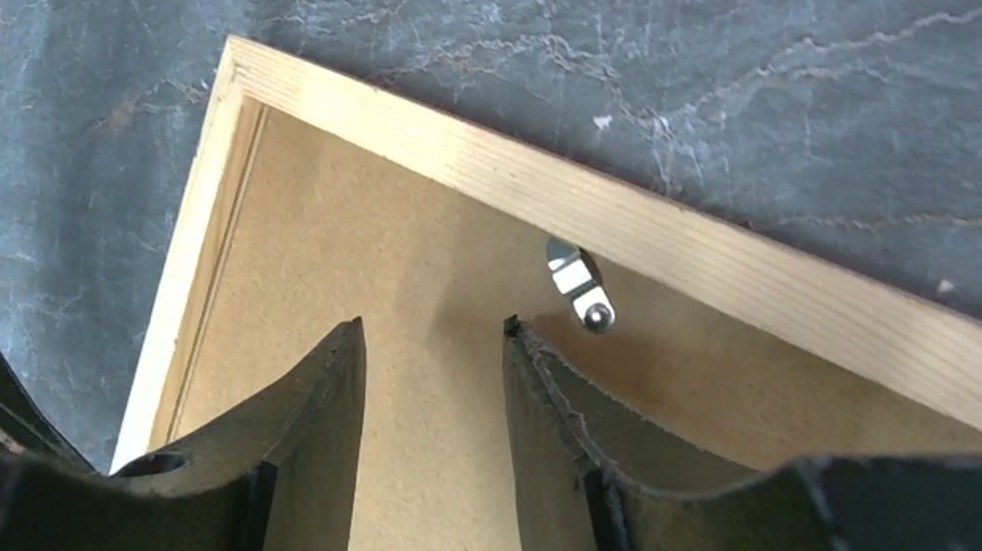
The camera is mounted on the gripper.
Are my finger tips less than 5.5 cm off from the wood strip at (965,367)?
No

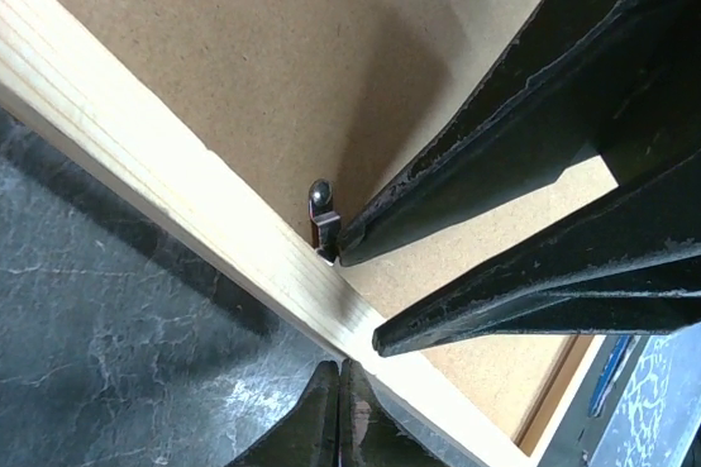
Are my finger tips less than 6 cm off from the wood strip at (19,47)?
No

